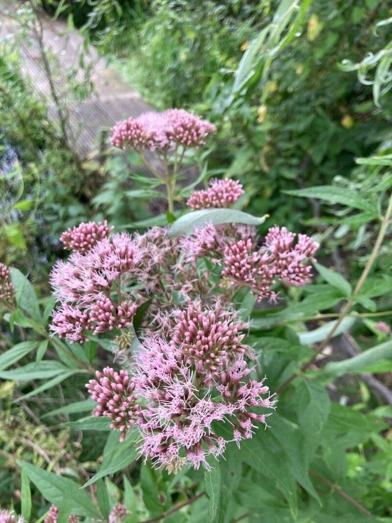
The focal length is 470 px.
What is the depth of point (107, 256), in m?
0.217
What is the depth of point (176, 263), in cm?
23.6
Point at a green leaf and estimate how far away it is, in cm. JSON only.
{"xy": [211, 218], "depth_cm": 22.8}
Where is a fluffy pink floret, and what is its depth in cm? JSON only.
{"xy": [192, 406], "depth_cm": 18.6}
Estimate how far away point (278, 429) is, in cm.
21.0
